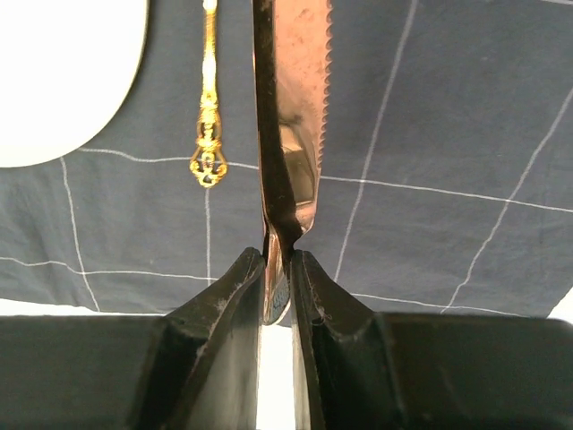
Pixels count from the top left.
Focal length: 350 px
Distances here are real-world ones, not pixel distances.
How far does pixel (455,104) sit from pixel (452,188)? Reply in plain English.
They're about 2.0 inches apart.
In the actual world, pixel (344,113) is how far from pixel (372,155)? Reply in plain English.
About 1.2 inches apart.
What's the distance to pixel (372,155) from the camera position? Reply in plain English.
It's about 7.6 inches away.
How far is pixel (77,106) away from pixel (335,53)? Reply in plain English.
It comes to 5.1 inches.
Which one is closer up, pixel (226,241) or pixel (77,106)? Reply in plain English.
That's pixel (77,106).
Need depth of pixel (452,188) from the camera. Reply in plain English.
Its depth is about 7.9 inches.
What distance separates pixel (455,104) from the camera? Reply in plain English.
6.9 inches or so.
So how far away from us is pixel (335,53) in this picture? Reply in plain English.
Around 6.4 inches.
